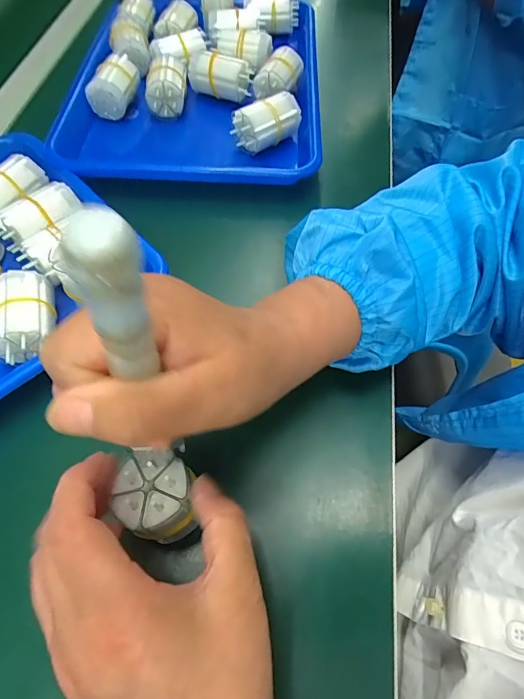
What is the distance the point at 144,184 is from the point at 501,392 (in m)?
0.343

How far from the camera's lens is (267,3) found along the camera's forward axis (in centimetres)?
49.2

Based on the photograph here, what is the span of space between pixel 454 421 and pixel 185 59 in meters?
0.453

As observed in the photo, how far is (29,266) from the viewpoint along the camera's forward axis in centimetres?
31.3

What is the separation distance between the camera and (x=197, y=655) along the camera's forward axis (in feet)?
0.509

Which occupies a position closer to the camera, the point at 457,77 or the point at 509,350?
the point at 509,350

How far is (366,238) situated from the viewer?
9.60 inches

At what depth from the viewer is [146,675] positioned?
148 millimetres

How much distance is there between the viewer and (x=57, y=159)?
0.378 m

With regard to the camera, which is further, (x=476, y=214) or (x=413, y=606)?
(x=413, y=606)

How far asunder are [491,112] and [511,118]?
4.8 centimetres

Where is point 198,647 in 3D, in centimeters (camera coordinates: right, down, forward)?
(-2.3, 10.9, 15.7)

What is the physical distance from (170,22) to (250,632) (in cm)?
57.7

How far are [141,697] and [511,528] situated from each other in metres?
0.189

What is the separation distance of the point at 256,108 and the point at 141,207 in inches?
5.49

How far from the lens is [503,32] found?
591 mm

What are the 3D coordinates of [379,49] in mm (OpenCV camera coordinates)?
(154, -393, 561)

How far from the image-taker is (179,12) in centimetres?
49.7

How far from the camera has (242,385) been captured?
0.172 metres

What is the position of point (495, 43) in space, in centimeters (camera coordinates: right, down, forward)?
(33.2, -43.5, 60.8)

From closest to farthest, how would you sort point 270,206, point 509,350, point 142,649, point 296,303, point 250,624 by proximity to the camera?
point 142,649, point 250,624, point 296,303, point 509,350, point 270,206

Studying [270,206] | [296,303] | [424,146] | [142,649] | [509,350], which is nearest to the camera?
[142,649]
